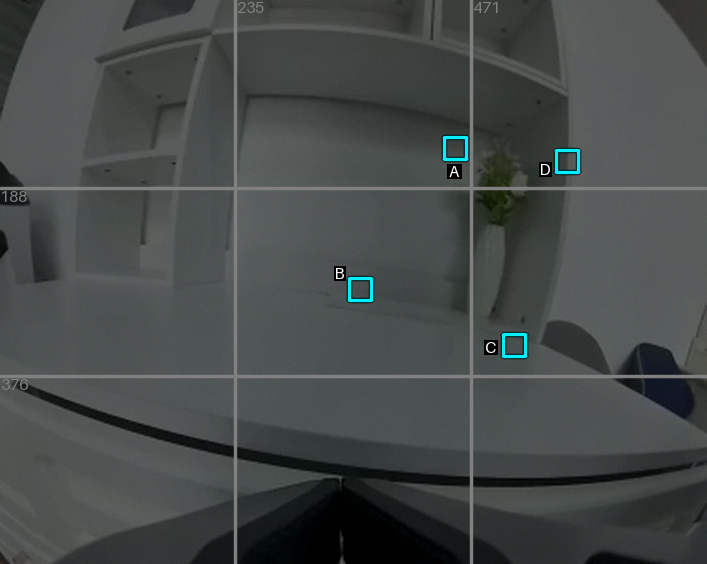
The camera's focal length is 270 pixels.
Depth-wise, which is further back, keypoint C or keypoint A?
keypoint A

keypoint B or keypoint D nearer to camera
keypoint D

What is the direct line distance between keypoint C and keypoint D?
approx. 37.6 centimeters

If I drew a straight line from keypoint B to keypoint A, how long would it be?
approx. 44.8 centimeters

